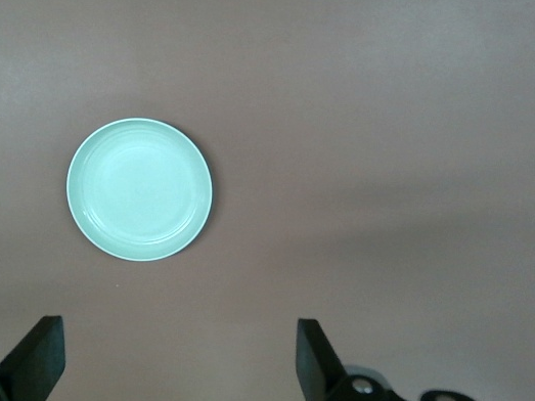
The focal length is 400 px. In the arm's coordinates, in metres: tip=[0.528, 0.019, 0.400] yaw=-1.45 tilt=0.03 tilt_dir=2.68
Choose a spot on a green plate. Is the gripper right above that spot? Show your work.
Green plate: at (138, 179)
Going straight down, the gripper lands at: (204, 186)
Offset right in the picture: about -0.094 m
Offset up in the picture: about 0.009 m
Picture right, in the arm's axes = (cos(yaw), sin(yaw)) = (cos(-1.45), sin(-1.45)) = (0.121, -0.993)
Picture up, in the arm's axes = (-sin(yaw), cos(yaw)) = (0.993, 0.121)
Move = offset right * picture right + offset up * picture up = -0.094 * (0.121, -0.993) + 0.009 * (0.993, 0.121) = (-0.002, 0.094) m
New position = tip + move = (0.528, 0.019) + (-0.002, 0.094) = (0.526, 0.113) m
Length of the move = sqrt((-0.002)^2 + 0.094^2) = 0.094 m
Lined up (within 0.02 m)? 0.094 >= 0.02, so no
